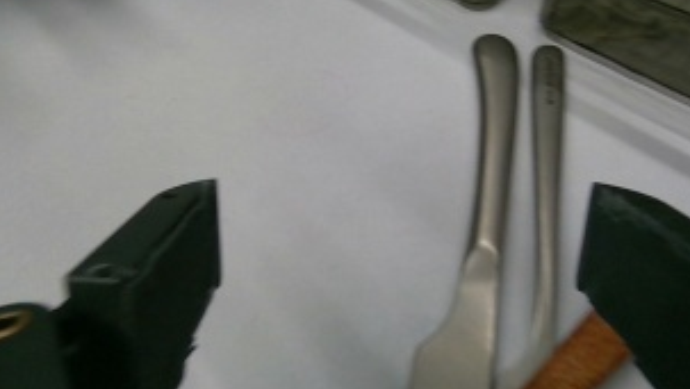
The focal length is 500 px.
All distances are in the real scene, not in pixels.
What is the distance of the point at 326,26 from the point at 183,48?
0.072 metres

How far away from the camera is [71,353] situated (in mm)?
60

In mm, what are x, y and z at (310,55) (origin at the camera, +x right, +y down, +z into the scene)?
(-16, -64, 225)

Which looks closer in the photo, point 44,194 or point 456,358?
point 456,358

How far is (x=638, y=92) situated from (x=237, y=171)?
15.6 cm

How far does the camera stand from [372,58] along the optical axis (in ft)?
0.714

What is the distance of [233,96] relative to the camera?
0.216 meters

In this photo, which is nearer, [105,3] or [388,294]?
[388,294]

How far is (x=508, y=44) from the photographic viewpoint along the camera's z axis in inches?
8.04

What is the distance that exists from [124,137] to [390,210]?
121 mm

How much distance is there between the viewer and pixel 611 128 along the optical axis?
17.8cm

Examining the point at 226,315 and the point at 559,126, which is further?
the point at 559,126

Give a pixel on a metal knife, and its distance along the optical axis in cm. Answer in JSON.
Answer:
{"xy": [483, 239], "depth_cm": 15.5}

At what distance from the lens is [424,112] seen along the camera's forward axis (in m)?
0.194

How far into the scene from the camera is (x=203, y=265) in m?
0.082

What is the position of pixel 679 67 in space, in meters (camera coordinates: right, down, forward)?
(0.119, -0.045, 0.172)

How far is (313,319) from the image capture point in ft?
0.494

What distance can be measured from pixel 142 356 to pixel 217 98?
16.8 cm
